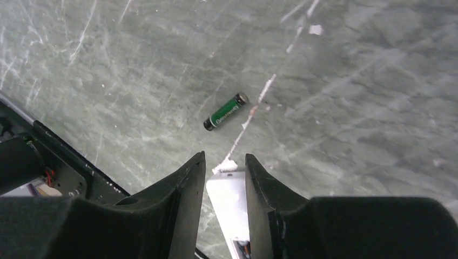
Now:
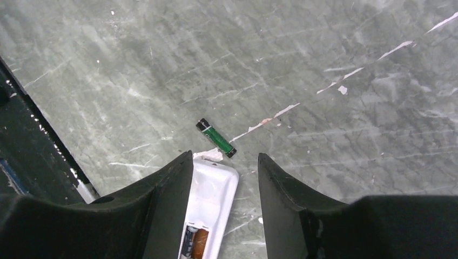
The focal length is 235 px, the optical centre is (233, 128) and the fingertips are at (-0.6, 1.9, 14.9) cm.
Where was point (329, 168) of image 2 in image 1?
[356, 130]
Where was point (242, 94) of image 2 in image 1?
[218, 96]
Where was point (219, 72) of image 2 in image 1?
[189, 87]
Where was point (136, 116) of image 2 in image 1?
[158, 156]
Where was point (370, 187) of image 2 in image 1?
[435, 132]
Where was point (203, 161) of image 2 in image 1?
[219, 175]
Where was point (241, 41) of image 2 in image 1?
[188, 48]
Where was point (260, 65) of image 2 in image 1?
[216, 59]
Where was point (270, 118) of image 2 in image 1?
[256, 106]
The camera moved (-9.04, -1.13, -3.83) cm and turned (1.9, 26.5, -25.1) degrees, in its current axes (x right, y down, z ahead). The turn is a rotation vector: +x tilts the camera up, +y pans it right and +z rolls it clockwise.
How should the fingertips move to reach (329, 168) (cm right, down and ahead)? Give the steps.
Same point in image 1: (356, 130)
Lens distortion: small
With the camera's turn undone = (356, 130) rotated by (-1.9, -26.5, 25.1) degrees = (228, 161)
Parallax in x = 228 - 329 = -101 px
Pixels from centre = 228 - 233 = -5 px
Depth = (focal length * move right - pixels from centre * move ahead) / parallax = (235 * (-9.04) - (-5) * (-3.83)) / (-101) = (-2124.4 - 19.15) / (-101) = -2143.55 / (-101) = 21.2 cm
Right of the camera = (x - centre x) * depth / focal length = (329 - 233) * 21.2 / 235 = 8.7 cm
Down from the camera = (y - centre y) * depth / focal length = (168 - 128) * 21.2 / 235 = 3.6 cm
From the fingertips = (right, down, depth) - fingertips = (8.7, 3.6, 21.2) - (-0.6, 1.9, 14.9) = (9.3, 1.7, 6.3) cm
Is that point where the fingertips would close? no
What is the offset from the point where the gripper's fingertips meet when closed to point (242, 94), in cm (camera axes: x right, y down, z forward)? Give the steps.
Same point in image 1: (218, 96)
Lens distortion: small
With the camera's turn undone = (218, 96) rotated by (-1.9, -26.5, 25.1) degrees = (118, 70)
Parallax in x = 118 - 242 = -124 px
Pixels from centre = 118 - 233 = -115 px
Depth = (focal length * move right - pixels from centre * move ahead) / parallax = (235 * (-9.04) - (-115) * (-3.83)) / (-124) = (-2124.4 - 440.45) / (-124) = -2564.85 / (-124) = 20.7 cm
Right of the camera = (x - centre x) * depth / focal length = (242 - 233) * 20.7 / 235 = 0.8 cm
Down from the camera = (y - centre y) * depth / focal length = (94 - 128) * 20.7 / 235 = -3.0 cm
From the fingertips = (right, down, depth) - fingertips = (0.8, -3.0, 20.7) - (-0.6, 1.9, 14.9) = (1.4, -4.9, 5.8) cm
Is that point where the fingertips would close? no
